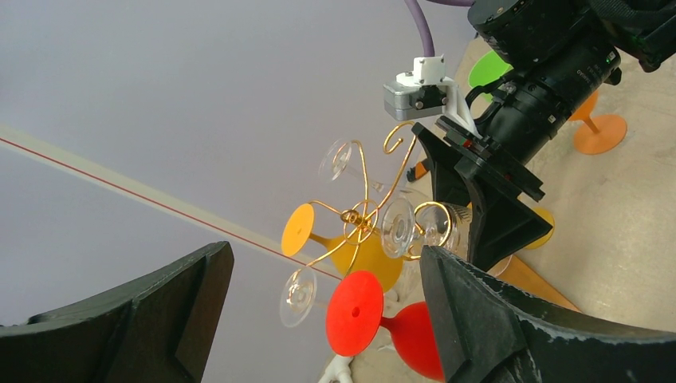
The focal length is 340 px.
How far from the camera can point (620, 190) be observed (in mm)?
490

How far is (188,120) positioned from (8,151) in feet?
0.882

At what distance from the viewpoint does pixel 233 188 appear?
695mm

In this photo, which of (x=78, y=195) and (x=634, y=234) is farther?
(x=78, y=195)

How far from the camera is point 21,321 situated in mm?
555

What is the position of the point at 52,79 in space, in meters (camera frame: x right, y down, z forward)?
(-0.472, -0.186, 0.549)

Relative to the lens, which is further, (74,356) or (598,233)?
(598,233)

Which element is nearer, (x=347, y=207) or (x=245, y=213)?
(x=245, y=213)

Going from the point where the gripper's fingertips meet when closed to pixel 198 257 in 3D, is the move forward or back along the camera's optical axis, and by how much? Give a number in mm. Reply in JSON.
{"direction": "back", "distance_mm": 27}

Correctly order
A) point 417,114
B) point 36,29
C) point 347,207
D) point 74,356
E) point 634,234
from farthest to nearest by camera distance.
1. point 347,207
2. point 36,29
3. point 634,234
4. point 417,114
5. point 74,356

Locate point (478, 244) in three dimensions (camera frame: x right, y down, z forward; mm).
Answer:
(115, 43, 290)

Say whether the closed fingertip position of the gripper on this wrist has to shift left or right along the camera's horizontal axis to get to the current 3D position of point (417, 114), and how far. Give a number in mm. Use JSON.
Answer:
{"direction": "right", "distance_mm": 63}

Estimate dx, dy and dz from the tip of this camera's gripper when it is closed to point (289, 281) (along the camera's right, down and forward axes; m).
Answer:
(-0.056, 0.080, 0.261)

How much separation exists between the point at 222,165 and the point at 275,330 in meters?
0.377

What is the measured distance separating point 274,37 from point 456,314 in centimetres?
72.1

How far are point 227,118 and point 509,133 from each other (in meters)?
0.554

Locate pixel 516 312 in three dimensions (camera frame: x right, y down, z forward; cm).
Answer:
(4.0, 2.7, 7.8)

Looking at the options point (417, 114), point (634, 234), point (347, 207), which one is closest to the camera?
point (417, 114)

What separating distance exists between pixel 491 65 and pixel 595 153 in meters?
0.224

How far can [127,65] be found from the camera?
591 mm

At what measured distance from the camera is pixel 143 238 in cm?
62.6

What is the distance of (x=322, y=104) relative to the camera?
0.770 m

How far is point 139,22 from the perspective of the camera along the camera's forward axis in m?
0.589

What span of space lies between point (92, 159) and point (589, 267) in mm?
804

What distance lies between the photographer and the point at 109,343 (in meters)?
0.071

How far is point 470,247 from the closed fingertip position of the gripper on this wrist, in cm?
19.0

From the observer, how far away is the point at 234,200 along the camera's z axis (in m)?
0.698
